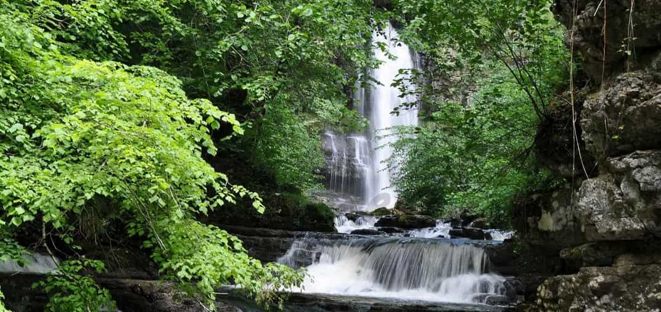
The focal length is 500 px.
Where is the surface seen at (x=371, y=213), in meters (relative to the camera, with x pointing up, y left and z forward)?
(-2.36, -1.68, 20.36)

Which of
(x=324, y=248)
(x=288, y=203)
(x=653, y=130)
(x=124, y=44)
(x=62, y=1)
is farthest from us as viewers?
(x=288, y=203)

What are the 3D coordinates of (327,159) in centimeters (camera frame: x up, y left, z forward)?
(-18, 15, 2611)

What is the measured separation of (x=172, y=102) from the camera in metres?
4.57

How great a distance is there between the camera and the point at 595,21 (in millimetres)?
5902

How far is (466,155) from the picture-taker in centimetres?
1338

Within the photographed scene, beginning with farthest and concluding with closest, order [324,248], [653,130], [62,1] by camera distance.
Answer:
[324,248], [62,1], [653,130]

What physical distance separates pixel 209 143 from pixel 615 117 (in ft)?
14.5

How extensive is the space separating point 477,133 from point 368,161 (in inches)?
673

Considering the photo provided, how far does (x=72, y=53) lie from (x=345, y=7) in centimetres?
426

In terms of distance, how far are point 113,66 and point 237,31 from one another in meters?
4.98

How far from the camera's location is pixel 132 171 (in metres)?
4.15

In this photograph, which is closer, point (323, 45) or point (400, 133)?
point (323, 45)

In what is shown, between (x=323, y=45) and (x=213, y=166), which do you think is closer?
(x=323, y=45)

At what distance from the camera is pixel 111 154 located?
4215 mm

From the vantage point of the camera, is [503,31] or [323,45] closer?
[503,31]

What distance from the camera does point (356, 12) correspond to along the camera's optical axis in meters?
8.60

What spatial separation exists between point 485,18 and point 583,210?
13.8 ft

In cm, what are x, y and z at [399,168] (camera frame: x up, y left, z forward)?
(-59, -335, 2428)

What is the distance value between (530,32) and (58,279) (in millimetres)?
6898

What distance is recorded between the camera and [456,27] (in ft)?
26.0

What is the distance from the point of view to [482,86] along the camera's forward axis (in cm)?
1733

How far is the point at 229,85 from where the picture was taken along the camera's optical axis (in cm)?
1002
